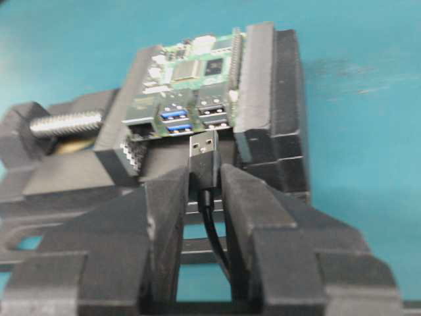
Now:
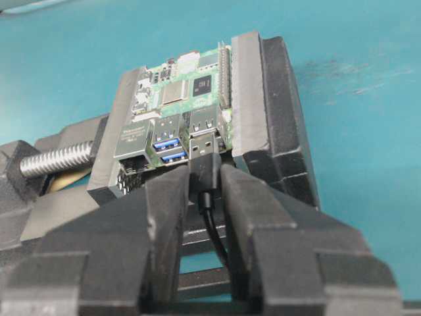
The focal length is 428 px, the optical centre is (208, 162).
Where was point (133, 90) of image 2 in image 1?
[147, 65]
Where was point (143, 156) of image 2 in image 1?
[150, 124]
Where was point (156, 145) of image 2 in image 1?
[163, 115]
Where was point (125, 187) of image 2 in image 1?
[130, 152]
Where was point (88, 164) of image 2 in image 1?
[97, 130]
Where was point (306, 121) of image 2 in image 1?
[308, 114]
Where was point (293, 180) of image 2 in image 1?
[289, 162]
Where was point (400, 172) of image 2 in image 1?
[391, 169]
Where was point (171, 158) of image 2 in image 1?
[176, 129]
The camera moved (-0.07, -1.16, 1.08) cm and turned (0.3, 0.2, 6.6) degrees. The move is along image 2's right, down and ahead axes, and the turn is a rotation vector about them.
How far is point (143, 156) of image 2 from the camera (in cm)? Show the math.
Match in image 1: (150, 124)
Lens distortion: small
Without the rotation = (150, 124) rotated by (-0.3, -0.2, -6.6) degrees = (145, 133)
Shift in y = 133 - 156 = -23 px
Pixels from centre = 133 - 162 = -29 px
Depth = (focal length * move down - pixels from centre * move ahead) / shift = (428 * (-1.16) - (-29) * 1.08) / (-23) = (-496.48 - (-31.32)) / (-23) = -465.16 / (-23) = 20.2 cm
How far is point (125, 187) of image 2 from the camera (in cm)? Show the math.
Match in image 1: (130, 152)
Lens distortion: small
Without the rotation = (130, 152) rotated by (-0.3, -0.2, -6.6) degrees = (128, 163)
Shift in y = 163 - 187 = -24 px
Pixels from centre = 163 - 162 = 1 px
Depth = (focal length * move down - pixels from centre * move ahead) / shift = (428 * (-1.16) - 1 * 1.08) / (-24) = (-496.48 - 1.08) / (-24) = -497.56 / (-24) = 20.7 cm
